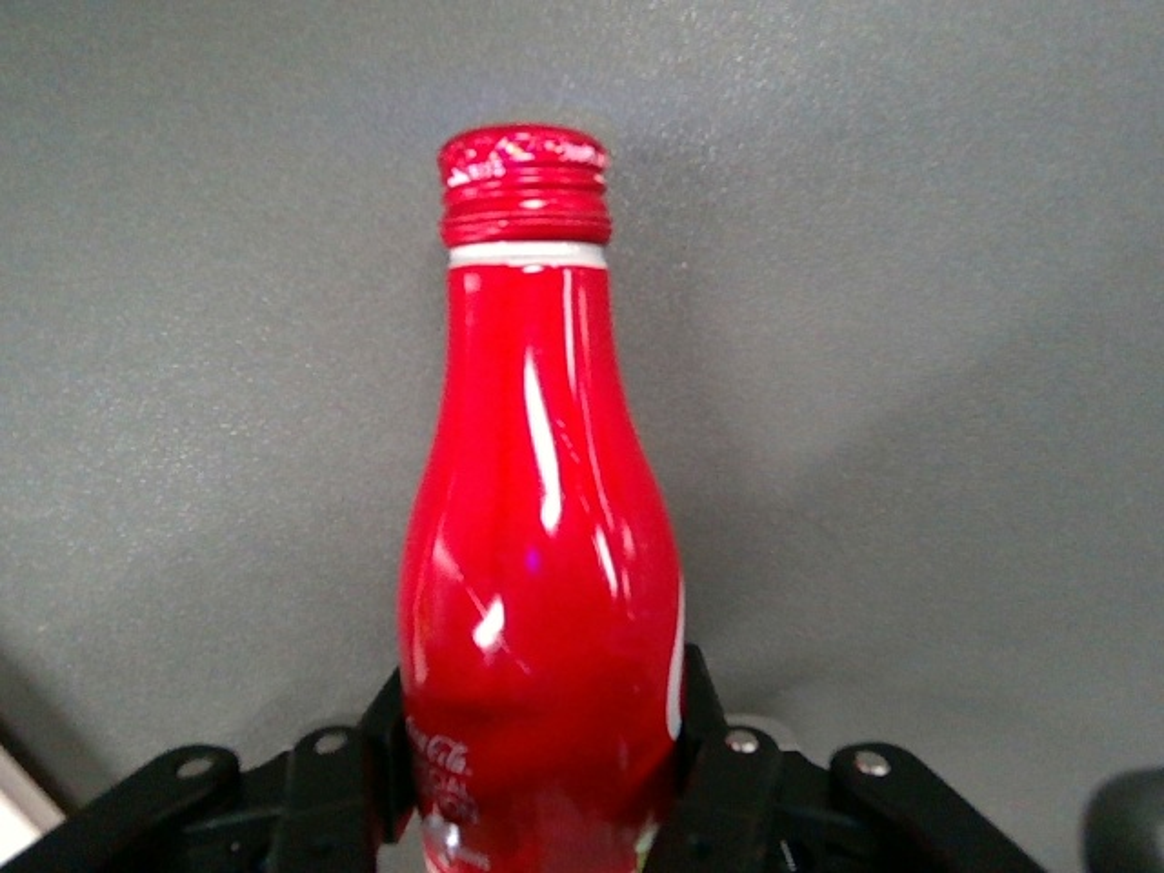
The red cap at 524,162 needs to end up where the bottle at 541,601 is; how far left/right, up/down and forward/back should it go by the camera's axes?
0.002 meters right, 0.063 meters down, 0.001 meters back.

Is the red cap at 524,162 under 0.028 meters wide?
Yes.

